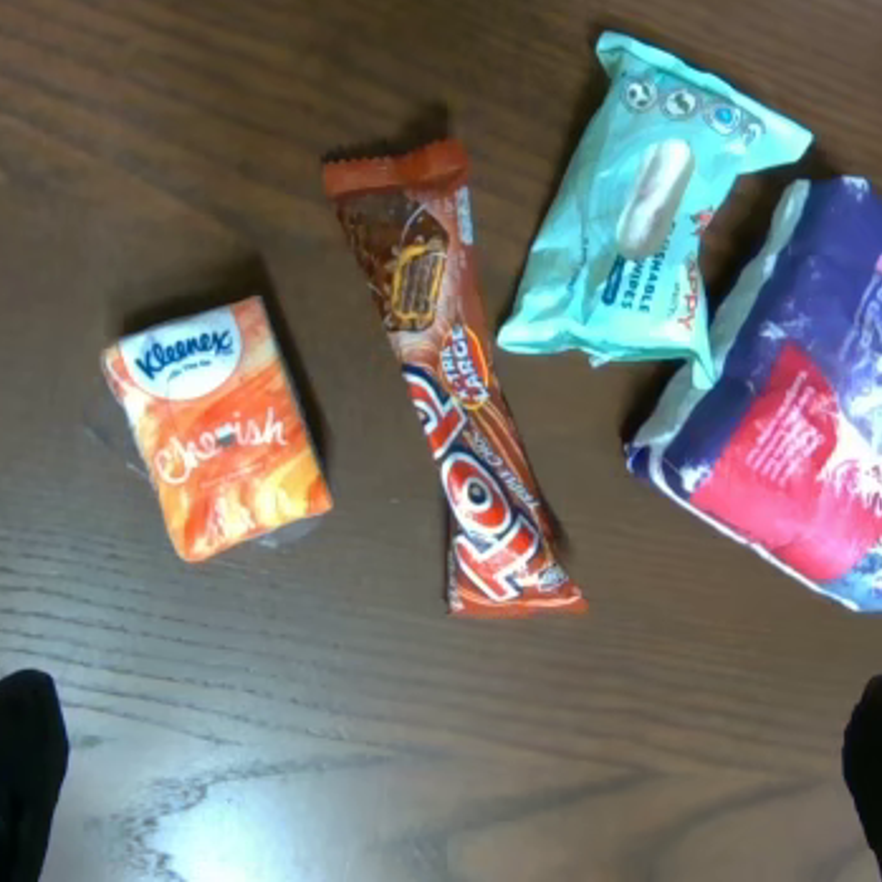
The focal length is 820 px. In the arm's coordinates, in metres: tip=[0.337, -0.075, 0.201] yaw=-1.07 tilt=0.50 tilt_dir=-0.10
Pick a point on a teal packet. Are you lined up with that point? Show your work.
Teal packet: pixel (681, 135)
Where the gripper would land: (288, 509)
Offset right in the image ≈ 0.132 m
Offset up in the image ≈ 0.127 m
Image right, in the arm's axes = (cos(yaw), sin(yaw)) = (cos(-1.07), sin(-1.07)) = (0.480, -0.877)
Image up, in the arm's axes = (-sin(yaw), cos(yaw)) = (0.877, 0.480)
Move = offset right * image right + offset up * image up = 0.132 * (0.480, -0.877) + 0.127 * (0.877, 0.480) = (0.175, -0.055) m
New position = tip + move = (0.337, -0.075) + (0.175, -0.055) = (0.512, -0.130) m
Distance to move = sqrt(0.175^2 + (-0.055)^2) = 0.183 m
Lined up (within 0.02 m)? 0.183 >= 0.02, so no
